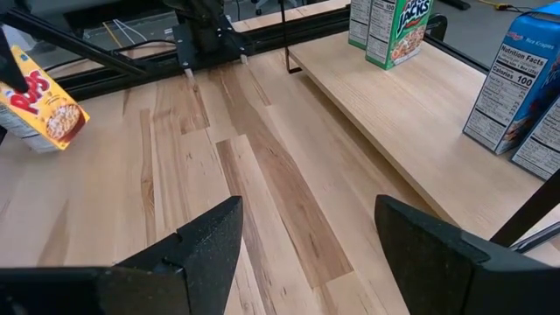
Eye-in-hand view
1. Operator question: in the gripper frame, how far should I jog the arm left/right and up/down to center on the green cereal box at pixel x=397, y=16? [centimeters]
12.6 centimeters right; 9.6 centimeters up
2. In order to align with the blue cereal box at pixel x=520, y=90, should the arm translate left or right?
Right
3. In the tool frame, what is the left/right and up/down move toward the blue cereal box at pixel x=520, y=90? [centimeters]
18.4 centimeters right; 2.5 centimeters up
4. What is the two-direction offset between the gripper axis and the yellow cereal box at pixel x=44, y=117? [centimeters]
33.7 centimeters left; 2.8 centimeters down
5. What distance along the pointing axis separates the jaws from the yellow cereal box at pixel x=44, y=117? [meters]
0.275 meters
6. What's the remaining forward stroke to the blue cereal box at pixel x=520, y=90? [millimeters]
144 millimeters
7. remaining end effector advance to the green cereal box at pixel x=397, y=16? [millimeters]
291 millimeters
